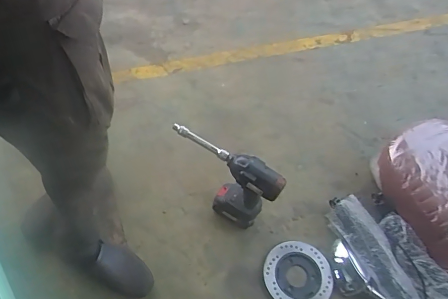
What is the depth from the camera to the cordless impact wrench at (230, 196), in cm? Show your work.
Opposite edges: (173, 126), (281, 193)
True size across the line of sight: about 30.8 cm
Size in the image = sqrt((281 - 173)^2 + (193 - 126)^2) = 127 px
Focal length: about 390 px
Depth = focal length * true size / size in the image = 390 * 30.8 / 127 = 94.6 cm
